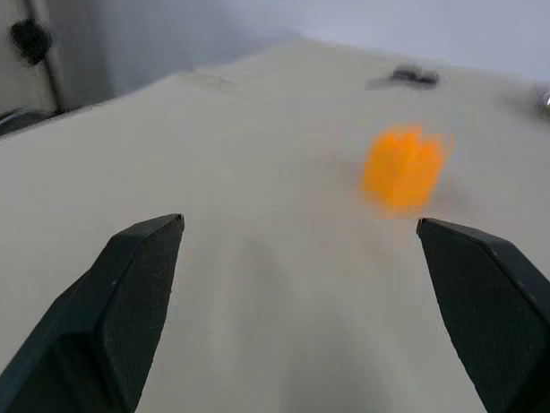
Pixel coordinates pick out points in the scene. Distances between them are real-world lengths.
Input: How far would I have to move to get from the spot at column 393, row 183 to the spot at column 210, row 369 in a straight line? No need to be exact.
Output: 16 centimeters.
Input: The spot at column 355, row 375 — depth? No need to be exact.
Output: 13 centimeters.
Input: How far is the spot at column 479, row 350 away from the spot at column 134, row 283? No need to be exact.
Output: 7 centimeters.
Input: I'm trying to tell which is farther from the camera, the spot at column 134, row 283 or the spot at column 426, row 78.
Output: The spot at column 426, row 78.
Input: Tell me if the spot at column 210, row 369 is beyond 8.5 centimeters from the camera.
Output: Yes.
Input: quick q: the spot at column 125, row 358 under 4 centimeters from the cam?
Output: No.
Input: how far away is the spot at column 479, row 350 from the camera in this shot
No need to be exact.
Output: 7 centimeters.
